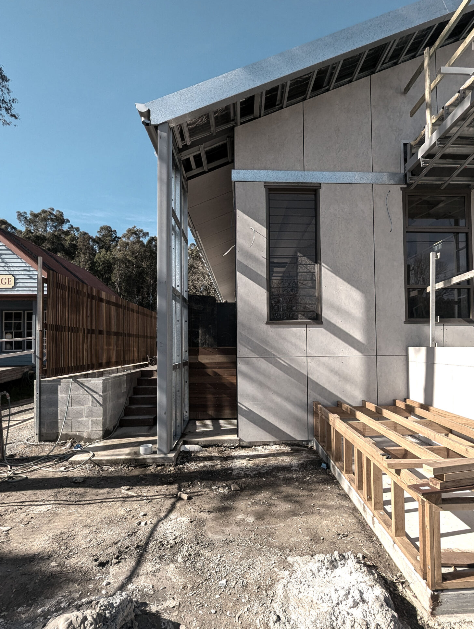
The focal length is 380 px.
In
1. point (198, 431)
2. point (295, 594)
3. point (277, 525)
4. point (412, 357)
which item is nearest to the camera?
point (295, 594)

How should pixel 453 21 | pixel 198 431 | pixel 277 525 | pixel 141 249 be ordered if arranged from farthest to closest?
pixel 141 249 → pixel 198 431 → pixel 453 21 → pixel 277 525

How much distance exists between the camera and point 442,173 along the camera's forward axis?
6065 mm

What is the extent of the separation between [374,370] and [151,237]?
103 feet

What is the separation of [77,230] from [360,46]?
3678 centimetres

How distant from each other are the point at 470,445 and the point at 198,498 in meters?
2.84

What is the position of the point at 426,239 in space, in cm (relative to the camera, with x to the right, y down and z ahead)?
(327, -128, 633)

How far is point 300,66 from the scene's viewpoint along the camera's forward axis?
548 cm

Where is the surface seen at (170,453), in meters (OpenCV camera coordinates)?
(-0.95, 2.04, 5.50)

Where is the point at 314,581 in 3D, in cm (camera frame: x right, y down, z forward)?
(53, 182, 243)

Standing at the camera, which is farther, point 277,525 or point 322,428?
point 322,428

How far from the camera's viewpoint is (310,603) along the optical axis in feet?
7.27

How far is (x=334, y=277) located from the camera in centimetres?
623

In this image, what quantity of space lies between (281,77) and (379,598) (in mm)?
6075

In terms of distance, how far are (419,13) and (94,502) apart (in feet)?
25.4

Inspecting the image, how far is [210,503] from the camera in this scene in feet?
13.1

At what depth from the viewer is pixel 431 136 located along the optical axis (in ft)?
17.2

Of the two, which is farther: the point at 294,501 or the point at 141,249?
the point at 141,249

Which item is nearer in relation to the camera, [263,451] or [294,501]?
[294,501]

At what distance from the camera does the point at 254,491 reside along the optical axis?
429 cm

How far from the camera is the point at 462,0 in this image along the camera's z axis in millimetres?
5552

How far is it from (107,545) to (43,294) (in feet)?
25.6

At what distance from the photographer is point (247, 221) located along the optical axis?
636cm
